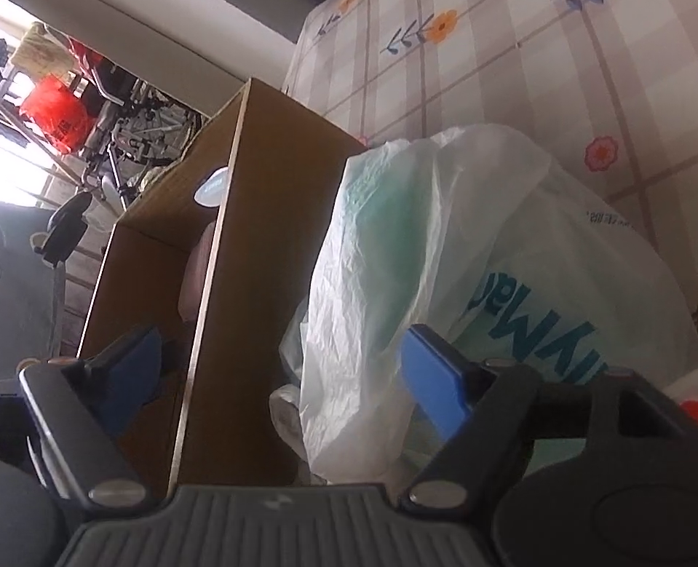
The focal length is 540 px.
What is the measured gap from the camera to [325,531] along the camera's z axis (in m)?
0.055

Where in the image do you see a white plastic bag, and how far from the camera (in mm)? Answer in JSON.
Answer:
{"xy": [475, 274], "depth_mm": 203}

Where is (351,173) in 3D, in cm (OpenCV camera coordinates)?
(0.2, -5.5, 27.0)

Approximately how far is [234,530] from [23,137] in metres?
2.847

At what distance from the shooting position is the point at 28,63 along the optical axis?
2.294 metres

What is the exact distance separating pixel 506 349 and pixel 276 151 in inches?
10.06

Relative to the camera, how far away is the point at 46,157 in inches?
89.28

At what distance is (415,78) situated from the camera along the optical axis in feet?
1.452

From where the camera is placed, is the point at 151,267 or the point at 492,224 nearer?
the point at 492,224

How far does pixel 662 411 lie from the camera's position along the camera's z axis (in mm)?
77

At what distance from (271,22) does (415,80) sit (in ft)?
4.283

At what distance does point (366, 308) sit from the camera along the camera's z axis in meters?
0.215

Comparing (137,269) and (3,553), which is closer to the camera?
(3,553)

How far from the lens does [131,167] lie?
5.970ft

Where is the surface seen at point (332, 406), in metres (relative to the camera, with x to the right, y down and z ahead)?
(-0.006, 0.049, 0.212)

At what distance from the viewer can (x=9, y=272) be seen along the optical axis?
2.139 meters

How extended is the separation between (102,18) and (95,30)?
1.94 inches

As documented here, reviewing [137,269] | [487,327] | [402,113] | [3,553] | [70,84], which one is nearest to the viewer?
[3,553]
